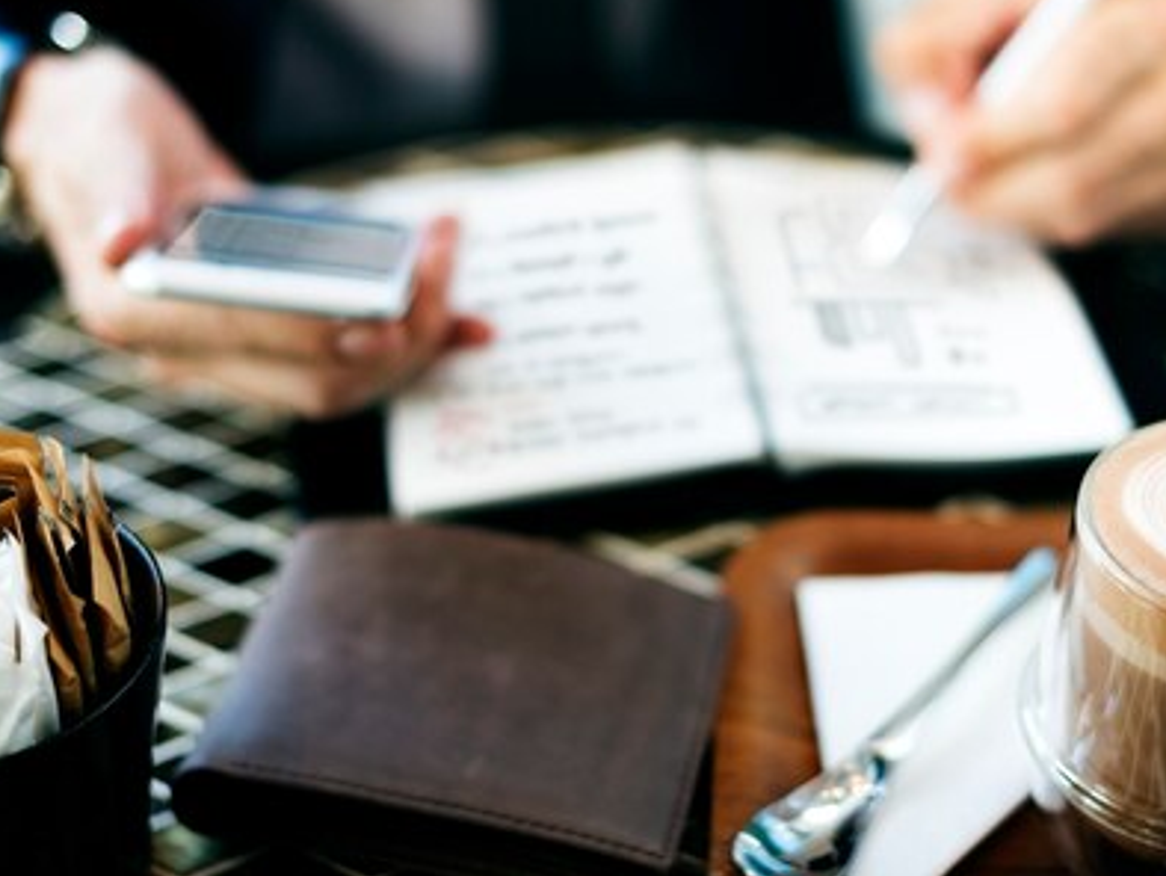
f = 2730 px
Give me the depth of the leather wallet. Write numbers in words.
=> sixty-six centimetres
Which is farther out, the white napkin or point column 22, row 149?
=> point column 22, row 149
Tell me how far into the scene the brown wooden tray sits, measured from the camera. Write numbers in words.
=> sixty-four centimetres
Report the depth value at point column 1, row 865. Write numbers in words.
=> fifty-nine centimetres
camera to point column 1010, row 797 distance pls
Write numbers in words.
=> sixty-five centimetres
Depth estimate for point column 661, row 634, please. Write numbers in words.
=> sixty-nine centimetres
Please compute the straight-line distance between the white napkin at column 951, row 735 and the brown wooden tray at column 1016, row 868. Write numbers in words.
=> four centimetres
